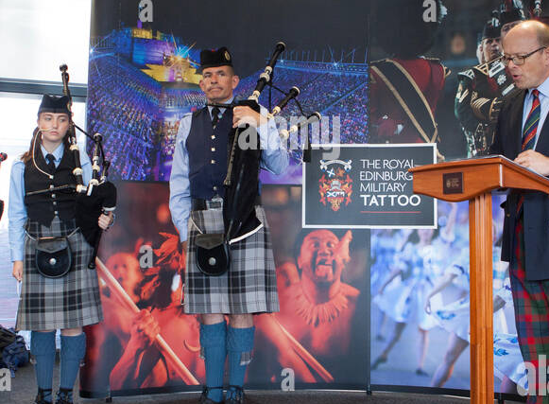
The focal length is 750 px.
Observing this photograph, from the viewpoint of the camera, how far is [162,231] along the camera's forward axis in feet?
13.7

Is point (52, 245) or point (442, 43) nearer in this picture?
point (52, 245)

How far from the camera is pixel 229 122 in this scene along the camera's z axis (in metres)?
3.71

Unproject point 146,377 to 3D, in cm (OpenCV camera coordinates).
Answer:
(-70, 96, 418)

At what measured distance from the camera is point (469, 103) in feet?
14.1

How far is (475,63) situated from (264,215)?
158 cm

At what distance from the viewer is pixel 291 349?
4.34 metres

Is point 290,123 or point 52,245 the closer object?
point 52,245

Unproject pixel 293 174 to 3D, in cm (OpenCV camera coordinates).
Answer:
(11, -16, 433)

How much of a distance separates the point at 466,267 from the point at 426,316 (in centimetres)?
37

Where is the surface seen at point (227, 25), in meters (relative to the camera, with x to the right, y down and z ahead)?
(-0.27, -1.02, 4.32)

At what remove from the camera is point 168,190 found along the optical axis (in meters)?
4.18

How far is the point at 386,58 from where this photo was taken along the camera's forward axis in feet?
14.5

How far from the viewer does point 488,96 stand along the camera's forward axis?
13.9 feet

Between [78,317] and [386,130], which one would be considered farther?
[386,130]

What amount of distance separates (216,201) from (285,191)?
754 millimetres

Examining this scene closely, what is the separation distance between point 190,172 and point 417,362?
174cm

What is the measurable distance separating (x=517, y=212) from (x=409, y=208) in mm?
1318

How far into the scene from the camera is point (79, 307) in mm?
3729

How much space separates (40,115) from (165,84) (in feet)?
2.43

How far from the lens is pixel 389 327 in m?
4.36
